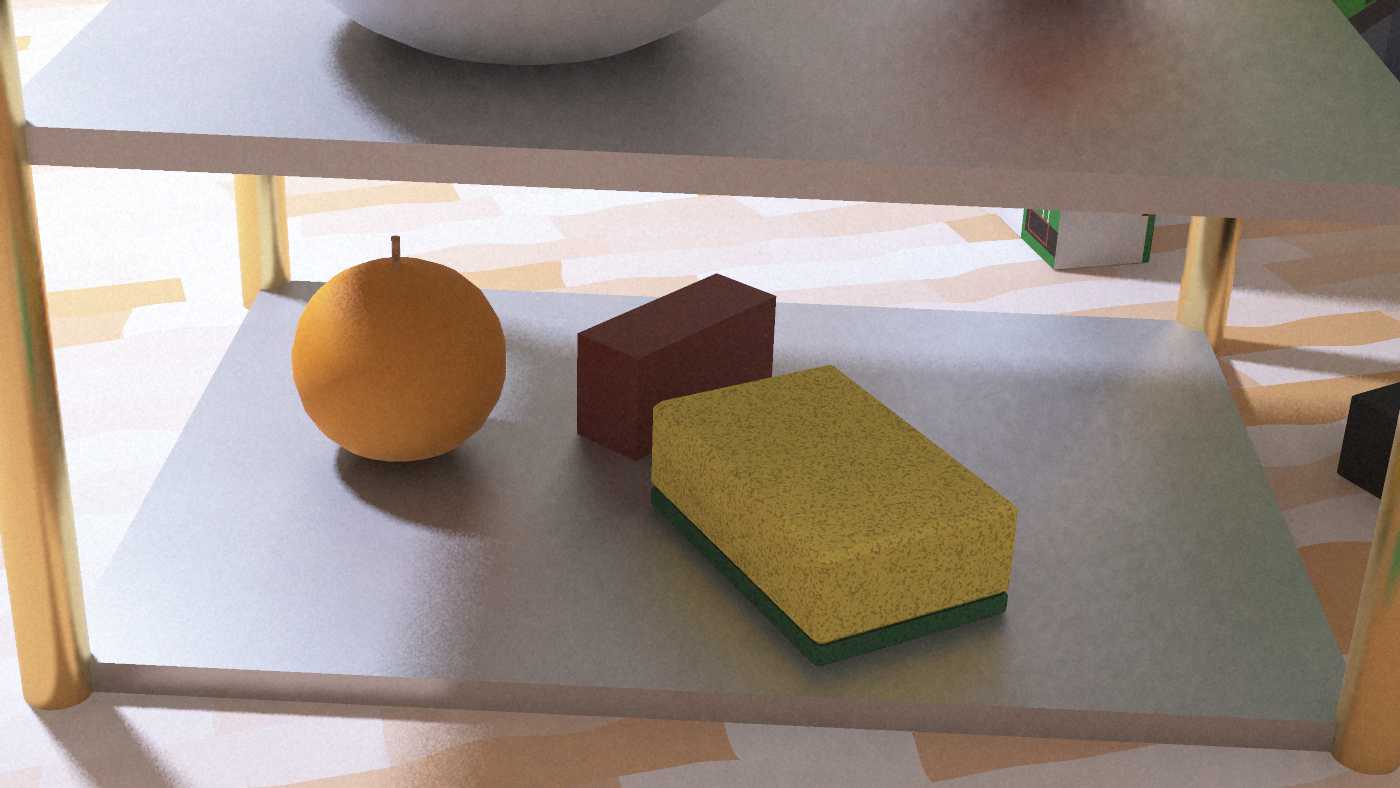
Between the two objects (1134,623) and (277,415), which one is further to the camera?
(277,415)

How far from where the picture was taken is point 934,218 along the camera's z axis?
82.9cm

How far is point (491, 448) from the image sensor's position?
0.628 metres

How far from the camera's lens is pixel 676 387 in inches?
24.68

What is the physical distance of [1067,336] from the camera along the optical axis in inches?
28.06

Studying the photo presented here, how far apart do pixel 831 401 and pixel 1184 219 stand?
0.995 feet

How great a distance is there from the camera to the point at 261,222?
28.12 inches

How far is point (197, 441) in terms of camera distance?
62.6cm

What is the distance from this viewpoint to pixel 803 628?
53.0cm

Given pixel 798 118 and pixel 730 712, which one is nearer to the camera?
pixel 798 118

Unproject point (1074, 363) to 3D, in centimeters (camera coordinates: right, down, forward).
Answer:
(12.6, -1.0, 69.4)

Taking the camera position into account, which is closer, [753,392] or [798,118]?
[798,118]

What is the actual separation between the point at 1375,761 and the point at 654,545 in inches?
7.82

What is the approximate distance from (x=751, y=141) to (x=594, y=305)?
26.5 centimetres

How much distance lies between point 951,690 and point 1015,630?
0.114 feet

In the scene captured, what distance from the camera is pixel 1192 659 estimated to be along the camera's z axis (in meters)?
0.538

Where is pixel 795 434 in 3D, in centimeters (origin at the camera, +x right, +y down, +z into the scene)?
(2.6, 1.1, 57.1)

